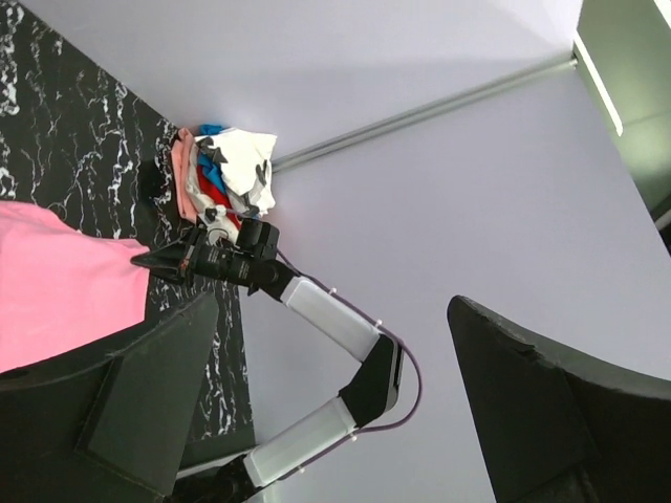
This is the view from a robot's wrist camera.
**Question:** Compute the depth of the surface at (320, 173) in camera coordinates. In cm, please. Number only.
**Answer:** 113.5

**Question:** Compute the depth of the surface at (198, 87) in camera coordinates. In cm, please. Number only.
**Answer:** 87.1

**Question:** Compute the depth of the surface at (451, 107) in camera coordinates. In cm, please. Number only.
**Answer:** 104.8

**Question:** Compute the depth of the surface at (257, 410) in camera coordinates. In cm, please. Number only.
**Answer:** 100.0

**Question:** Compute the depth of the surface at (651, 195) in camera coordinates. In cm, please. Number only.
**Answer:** 254.1

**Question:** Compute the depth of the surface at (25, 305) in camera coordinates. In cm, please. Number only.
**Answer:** 50.3

